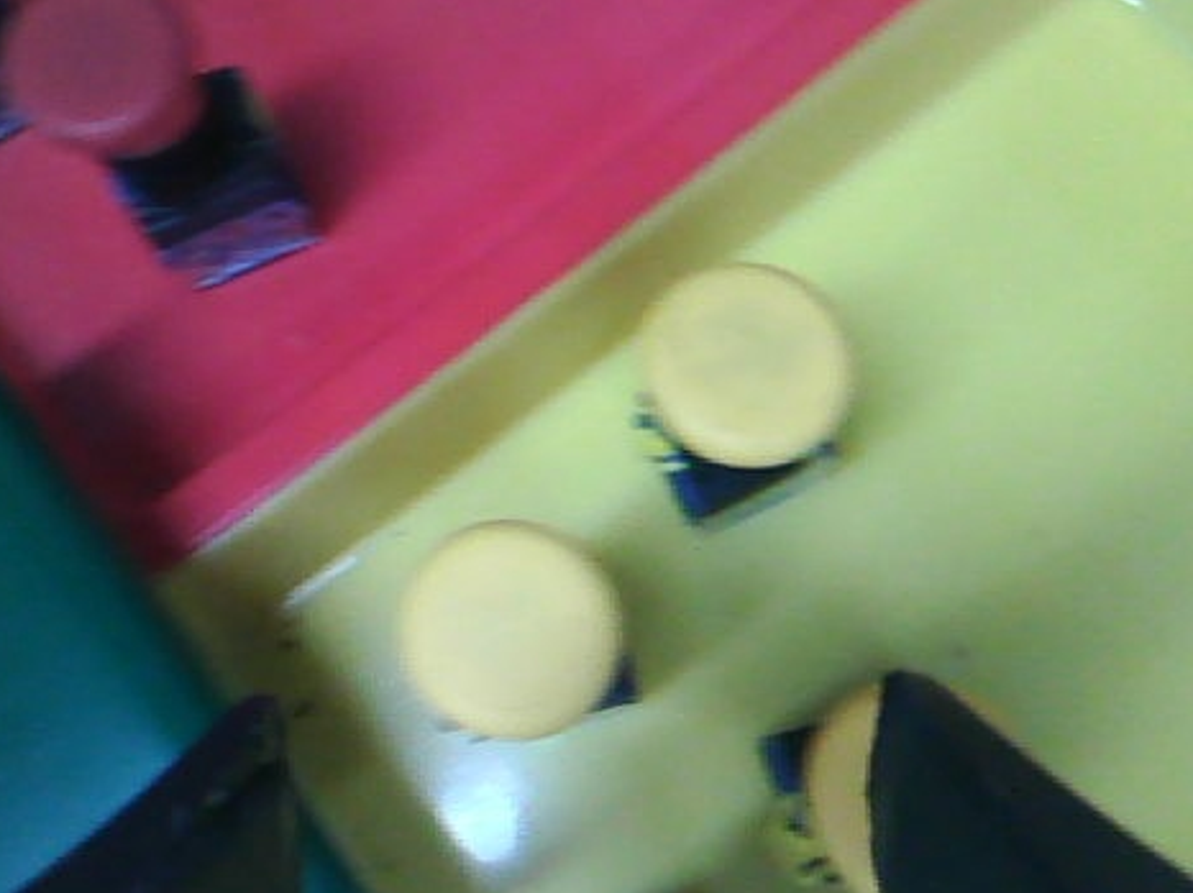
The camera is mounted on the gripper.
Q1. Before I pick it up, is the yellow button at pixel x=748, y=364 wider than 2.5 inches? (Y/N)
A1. N.

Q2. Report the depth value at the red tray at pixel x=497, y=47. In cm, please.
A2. Looks like 33.0 centimeters.

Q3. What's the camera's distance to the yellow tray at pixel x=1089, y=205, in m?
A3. I'd say 0.303 meters.

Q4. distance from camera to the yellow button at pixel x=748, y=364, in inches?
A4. That's 8.8 inches.

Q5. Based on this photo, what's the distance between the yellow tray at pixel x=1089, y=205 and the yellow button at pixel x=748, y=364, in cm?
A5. About 12.8 centimeters, straight-line.

